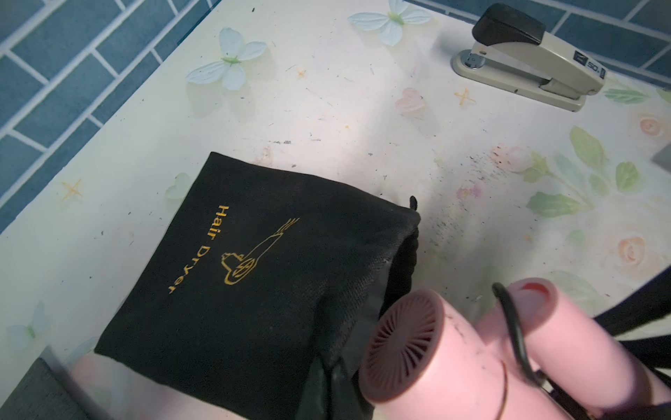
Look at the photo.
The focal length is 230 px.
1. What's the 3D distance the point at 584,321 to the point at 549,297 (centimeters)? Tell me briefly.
Straight-line distance, the point at 584,321 to the point at 549,297: 1.8 centimetres.
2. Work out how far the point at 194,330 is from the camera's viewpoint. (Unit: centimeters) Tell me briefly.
The depth of the point at 194,330 is 21.1 centimetres.
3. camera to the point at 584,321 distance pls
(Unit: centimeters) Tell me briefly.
The depth of the point at 584,321 is 10.0 centimetres.
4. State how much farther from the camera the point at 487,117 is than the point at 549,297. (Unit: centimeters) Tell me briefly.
The range offset of the point at 487,117 beyond the point at 549,297 is 18.2 centimetres.
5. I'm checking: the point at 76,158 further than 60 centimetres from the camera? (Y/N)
N
